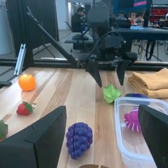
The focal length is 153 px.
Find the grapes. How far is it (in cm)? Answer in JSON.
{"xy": [79, 139], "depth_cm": 25.7}
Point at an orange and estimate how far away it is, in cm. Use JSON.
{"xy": [26, 82], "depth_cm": 48.5}
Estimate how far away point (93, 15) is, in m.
0.42
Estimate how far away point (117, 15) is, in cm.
107.2
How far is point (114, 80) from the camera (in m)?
0.59
